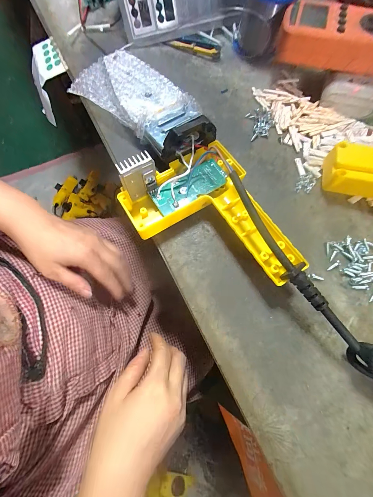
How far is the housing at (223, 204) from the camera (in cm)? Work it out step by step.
Opposite edges: (116, 165), (307, 267)
Real size: about 20.2 cm
Size in pixels = sqrt((307 - 116)^2 + (267 - 165)^2) = 217 px
Focal length: about 220 px
Distance from the camera = focal length * real size / size in pixels = 220 * 20.2 / 217 = 20.5 cm
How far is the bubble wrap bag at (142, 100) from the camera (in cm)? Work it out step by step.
Opposite edges: (68, 89), (201, 113)
Real size: about 15.5 cm
Size in pixels = sqrt((201 - 68)^2 + (113 - 89)^2) = 135 px
Distance from the camera = focal length * real size / size in pixels = 220 * 15.5 / 135 = 25.3 cm
